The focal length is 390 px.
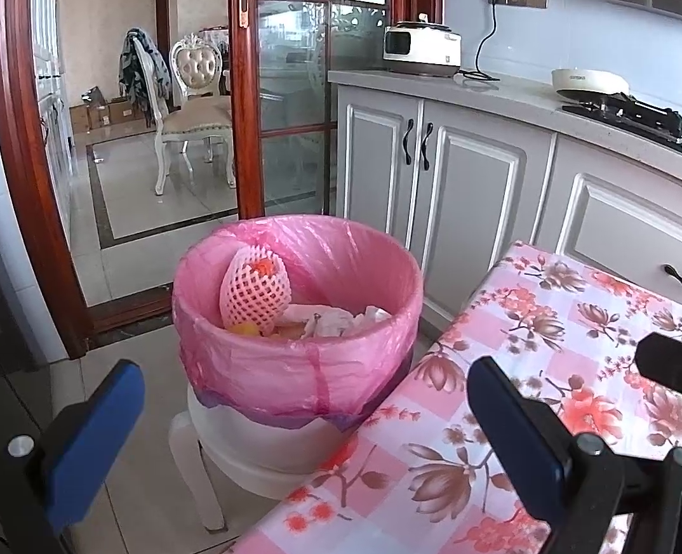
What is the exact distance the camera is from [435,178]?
998 millimetres

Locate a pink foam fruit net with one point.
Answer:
(254, 293)

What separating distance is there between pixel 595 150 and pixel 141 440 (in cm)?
126.4

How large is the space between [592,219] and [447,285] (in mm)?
489

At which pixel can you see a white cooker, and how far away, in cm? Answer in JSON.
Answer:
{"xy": [422, 49], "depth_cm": 110.3}

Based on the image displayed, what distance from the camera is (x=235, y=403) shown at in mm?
318

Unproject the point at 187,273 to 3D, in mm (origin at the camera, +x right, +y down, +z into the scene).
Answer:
(-153, -2, 372)

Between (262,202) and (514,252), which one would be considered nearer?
(514,252)

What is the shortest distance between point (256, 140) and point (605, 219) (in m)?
1.09

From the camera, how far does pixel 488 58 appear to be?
1.26 metres

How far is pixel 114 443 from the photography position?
0.08m

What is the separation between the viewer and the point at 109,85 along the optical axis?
13.751 feet

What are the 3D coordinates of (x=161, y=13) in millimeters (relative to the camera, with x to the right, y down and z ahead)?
(-2396, -3604, 4052)

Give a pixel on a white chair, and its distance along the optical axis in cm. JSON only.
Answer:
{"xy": [197, 110], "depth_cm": 262.0}

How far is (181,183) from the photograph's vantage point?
2569 millimetres

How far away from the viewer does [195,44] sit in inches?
115.14

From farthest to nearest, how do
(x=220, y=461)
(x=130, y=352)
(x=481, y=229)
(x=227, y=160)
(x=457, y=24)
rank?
(x=227, y=160)
(x=457, y=24)
(x=130, y=352)
(x=481, y=229)
(x=220, y=461)

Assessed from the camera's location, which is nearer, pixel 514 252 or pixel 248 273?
pixel 248 273

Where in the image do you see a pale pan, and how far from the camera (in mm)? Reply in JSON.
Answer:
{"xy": [587, 84], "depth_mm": 773}

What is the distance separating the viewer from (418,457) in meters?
0.28

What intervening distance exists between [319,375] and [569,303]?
14.19 inches

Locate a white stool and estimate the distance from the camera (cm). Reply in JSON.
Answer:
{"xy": [194, 474], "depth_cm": 56.4}

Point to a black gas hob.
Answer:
[638,115]
